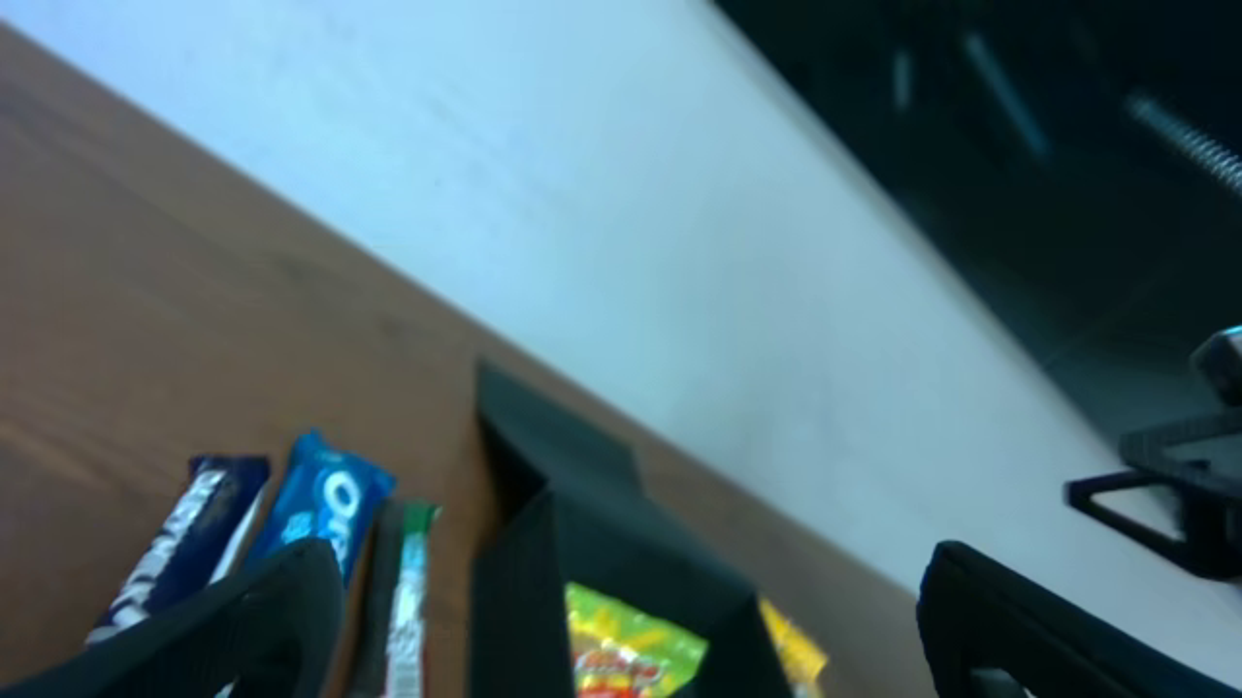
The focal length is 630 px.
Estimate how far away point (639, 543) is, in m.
0.41
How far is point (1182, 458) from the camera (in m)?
0.29
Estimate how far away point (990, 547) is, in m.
1.04
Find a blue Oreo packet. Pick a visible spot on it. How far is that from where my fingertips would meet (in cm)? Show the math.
Where the fingertips would meet: pixel (619, 572), depth: about 9.5 cm
Blue Oreo packet: pixel (334, 491), depth: about 31.5 cm
Ahead = object depth - fingertip depth = 31.5 - 9.5 = 22.0 cm
Right of the fingertips: about -14.5 cm
Down from the fingertips: about 3.8 cm
Straight-line distance = sqrt(ahead^2 + right^2 + down^2) = sqrt(22.0^2 + (-14.5)^2 + 3.8^2) = 26.6 cm
